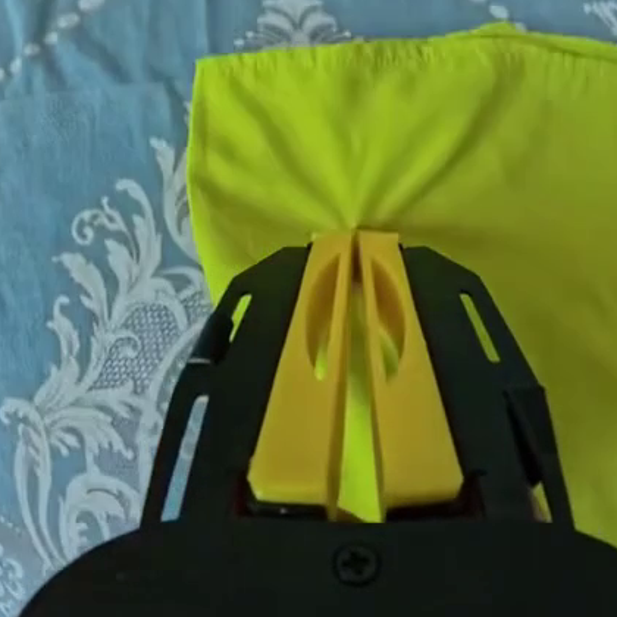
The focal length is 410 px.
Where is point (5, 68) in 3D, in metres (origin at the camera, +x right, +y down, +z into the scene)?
(-0.287, -0.204, 0.281)

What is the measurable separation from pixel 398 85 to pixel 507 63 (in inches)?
4.28

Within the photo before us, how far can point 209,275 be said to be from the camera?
26.3 cm

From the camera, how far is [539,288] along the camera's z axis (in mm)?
272

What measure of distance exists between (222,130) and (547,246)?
253 millimetres

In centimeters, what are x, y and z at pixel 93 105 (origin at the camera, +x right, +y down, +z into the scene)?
(-17.7, -15.5, 28.2)

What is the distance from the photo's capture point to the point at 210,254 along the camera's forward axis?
0.263 m

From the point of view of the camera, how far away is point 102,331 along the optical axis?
0.865ft

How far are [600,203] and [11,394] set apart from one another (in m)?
0.480

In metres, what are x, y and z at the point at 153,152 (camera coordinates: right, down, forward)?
(-0.117, -0.111, 0.279)

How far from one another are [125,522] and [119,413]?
2.94 inches

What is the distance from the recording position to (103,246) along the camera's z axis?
0.270 m

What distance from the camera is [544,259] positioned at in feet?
0.898

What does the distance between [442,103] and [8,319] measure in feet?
1.174

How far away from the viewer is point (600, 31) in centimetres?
31.0

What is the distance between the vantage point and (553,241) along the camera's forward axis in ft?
0.901

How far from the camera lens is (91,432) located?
255 millimetres

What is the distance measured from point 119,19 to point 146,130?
5.08 inches
